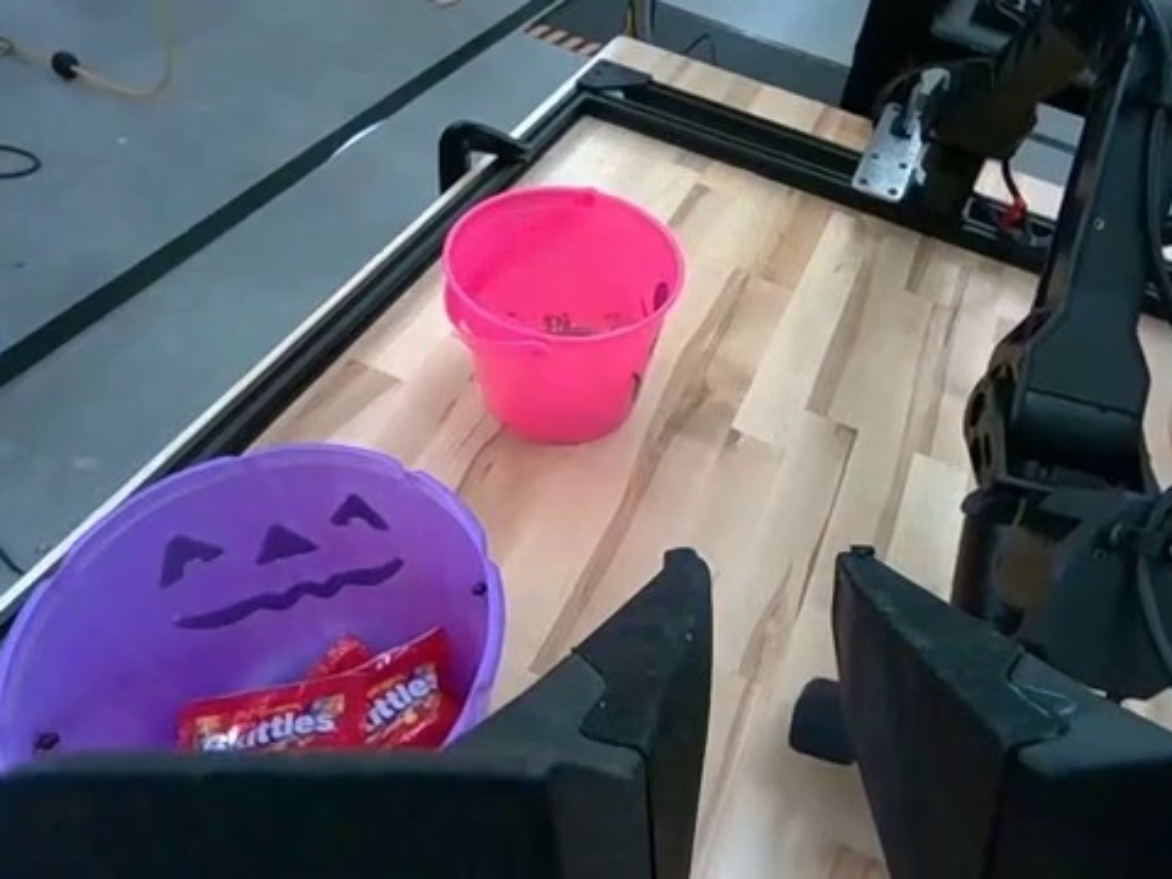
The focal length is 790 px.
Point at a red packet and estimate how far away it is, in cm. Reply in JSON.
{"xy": [296, 716], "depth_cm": 37.4}
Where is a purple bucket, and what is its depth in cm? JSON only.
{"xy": [296, 545], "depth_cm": 38.4}
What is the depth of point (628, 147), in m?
0.777
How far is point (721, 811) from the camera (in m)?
0.408
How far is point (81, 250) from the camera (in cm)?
173.4
